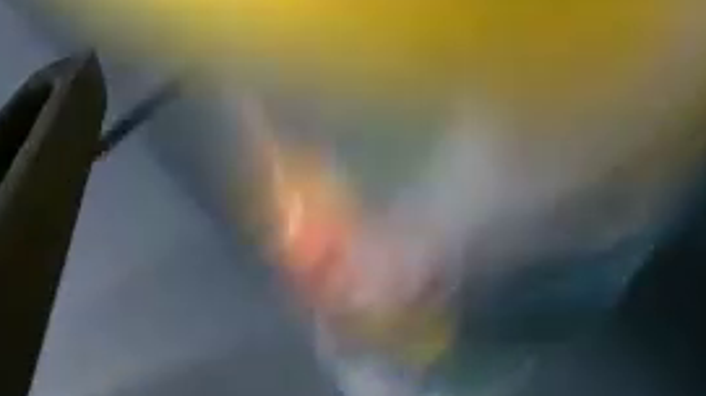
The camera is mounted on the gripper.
Let me know the depth of the surface at [204, 212]. I need it in meters.
0.25 metres
For this image, determine the depth of the surface at [35, 22]. I need it in meters.
0.28 metres
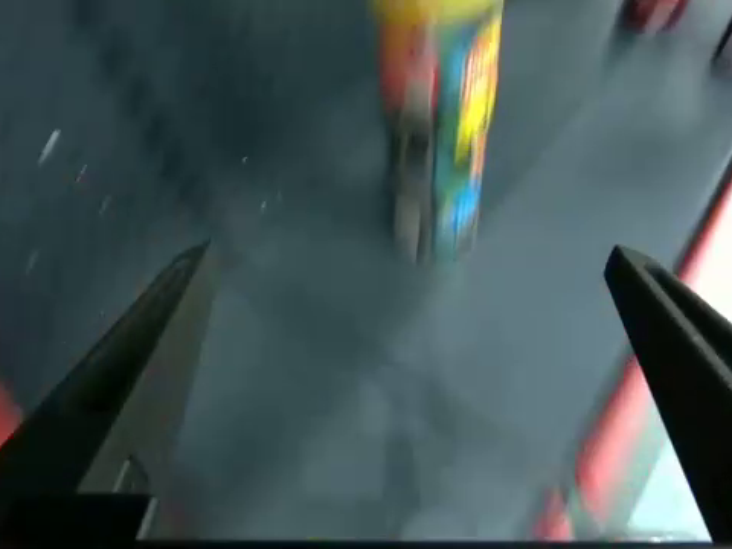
Let me know the depth of the surface at [647, 195]. I need it in meters.
0.41 metres
For this image, determine the depth of the surface at [526, 63]. I need it in meters.
0.54 metres
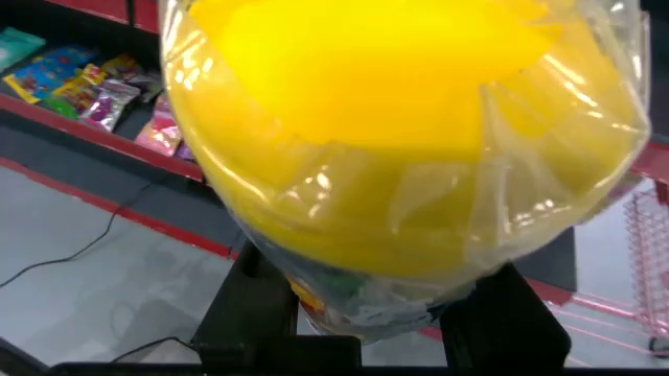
Let me know the depth of the surface at [108, 341]. I need it in meters.
1.09 metres
For this image, determine the depth of the surface at [142, 206]. I need it in meters.
1.22 metres
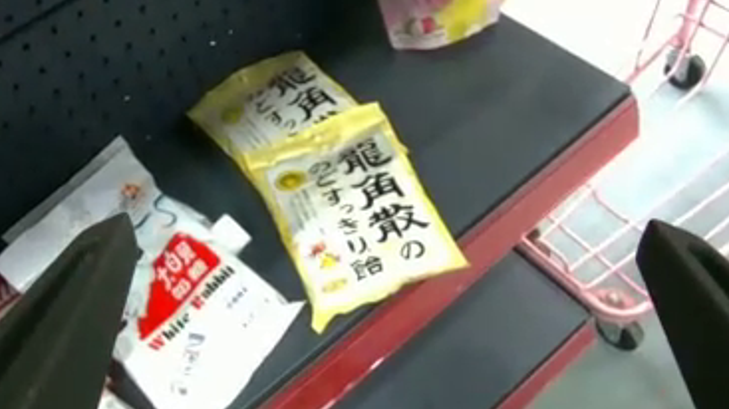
Let me know the depth of the surface at [443, 171]. I need it in meters.
0.60 metres
For this image, determine the depth of the surface at [638, 143]. I need it in meters.
1.22 metres
